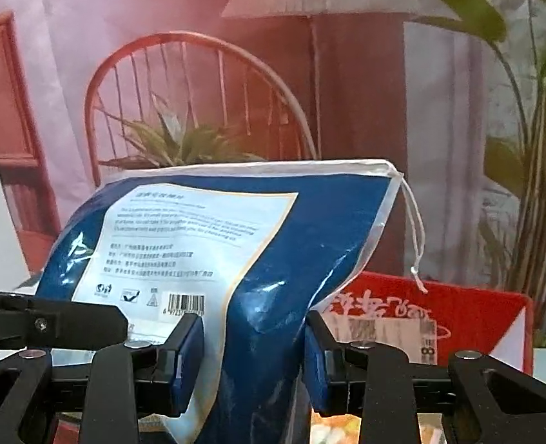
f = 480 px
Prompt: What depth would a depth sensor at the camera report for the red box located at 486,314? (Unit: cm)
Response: 34.9 centimetres

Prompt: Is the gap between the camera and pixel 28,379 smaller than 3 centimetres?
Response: no

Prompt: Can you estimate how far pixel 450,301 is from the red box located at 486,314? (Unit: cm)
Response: 3.1 centimetres

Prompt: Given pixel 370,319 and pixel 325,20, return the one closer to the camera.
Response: pixel 370,319

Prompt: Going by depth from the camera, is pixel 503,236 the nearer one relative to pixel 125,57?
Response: yes

